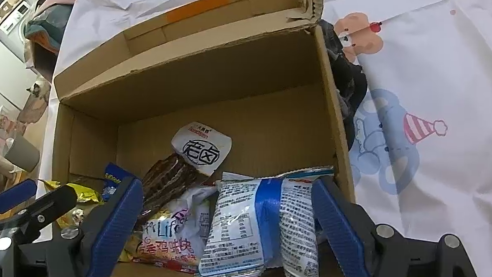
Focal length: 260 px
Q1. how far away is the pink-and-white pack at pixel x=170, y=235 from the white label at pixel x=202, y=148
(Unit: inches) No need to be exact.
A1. 4 in.

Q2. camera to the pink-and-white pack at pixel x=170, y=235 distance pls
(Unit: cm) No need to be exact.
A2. 21 cm.

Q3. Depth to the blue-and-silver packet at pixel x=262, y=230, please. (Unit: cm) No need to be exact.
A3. 15 cm.

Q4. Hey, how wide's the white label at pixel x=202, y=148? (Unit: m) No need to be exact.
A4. 0.04 m.

